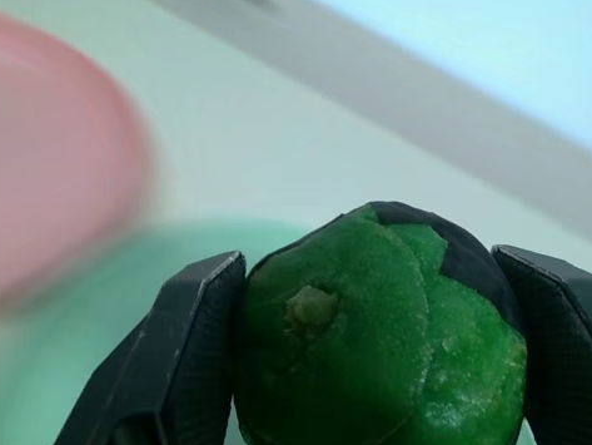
Measure how far the dark green fruit located at [378, 356] and the point at [117, 70] are from each other.
[A] 30 centimeters [B] 18 centimeters
[A]
What's the straight distance from the point at [169, 441] over to the point at [336, 401]?
[A] 1 centimeter [B] 2 centimeters
[B]
Let me know the depth of the dark green fruit located at [378, 356].
[A] 3 centimeters [B] 7 centimeters [C] 2 centimeters
[B]
Which is closer: the point at [63, 322], the point at [520, 99]?
[A] the point at [520, 99] [B] the point at [63, 322]
[B]
Compared with the point at [117, 70], is the point at [163, 345] farther from the camera?
[A] Yes [B] No
[B]
Please determine how far apart the point at [63, 322] and the point at [163, 345] are.
[A] 12 centimeters [B] 6 centimeters [C] 3 centimeters
[A]
